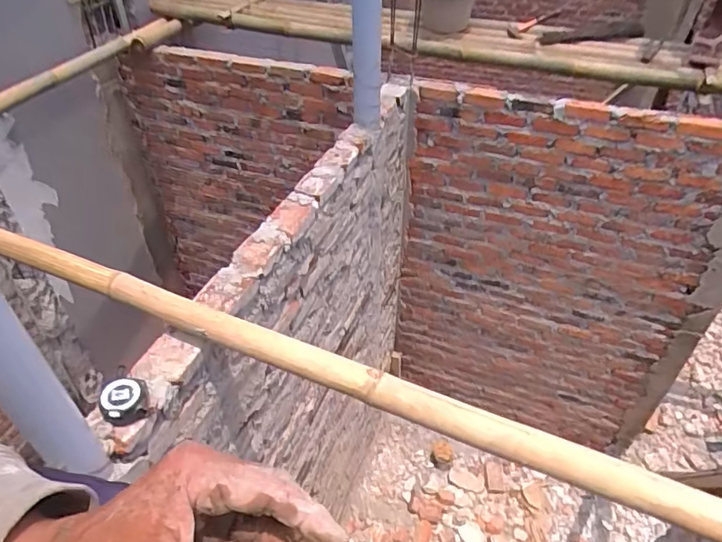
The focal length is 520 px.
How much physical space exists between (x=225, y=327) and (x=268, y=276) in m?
0.371

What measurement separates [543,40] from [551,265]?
43.51 inches

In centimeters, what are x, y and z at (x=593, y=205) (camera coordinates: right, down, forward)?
(106.3, -29.8, 239.7)

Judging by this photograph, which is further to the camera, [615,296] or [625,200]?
[615,296]

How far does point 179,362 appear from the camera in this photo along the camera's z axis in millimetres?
1080

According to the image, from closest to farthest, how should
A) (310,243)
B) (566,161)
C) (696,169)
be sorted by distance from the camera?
(310,243)
(696,169)
(566,161)

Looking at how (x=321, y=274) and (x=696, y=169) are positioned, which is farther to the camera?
(x=696, y=169)

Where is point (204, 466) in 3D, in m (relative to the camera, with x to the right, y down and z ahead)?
(-0.078, 0.097, 0.260)

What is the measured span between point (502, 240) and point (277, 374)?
161.7 centimetres

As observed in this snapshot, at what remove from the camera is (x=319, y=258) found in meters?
1.771

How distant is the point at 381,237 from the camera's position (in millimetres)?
2741

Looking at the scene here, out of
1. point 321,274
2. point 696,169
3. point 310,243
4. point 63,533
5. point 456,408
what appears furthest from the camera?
point 696,169

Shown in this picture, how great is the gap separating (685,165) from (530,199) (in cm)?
65.5

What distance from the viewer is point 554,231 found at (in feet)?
8.512

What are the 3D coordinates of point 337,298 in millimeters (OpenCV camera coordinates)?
(-95, 113, 2131)

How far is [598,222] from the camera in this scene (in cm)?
246.6

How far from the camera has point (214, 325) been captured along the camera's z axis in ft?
3.375

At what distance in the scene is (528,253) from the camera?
2.749m

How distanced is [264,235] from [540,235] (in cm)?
166.1

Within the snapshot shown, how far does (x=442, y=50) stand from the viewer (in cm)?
267.4

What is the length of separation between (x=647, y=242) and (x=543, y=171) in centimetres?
58.1

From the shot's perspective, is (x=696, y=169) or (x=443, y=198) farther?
(x=443, y=198)

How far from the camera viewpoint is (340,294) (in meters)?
2.163
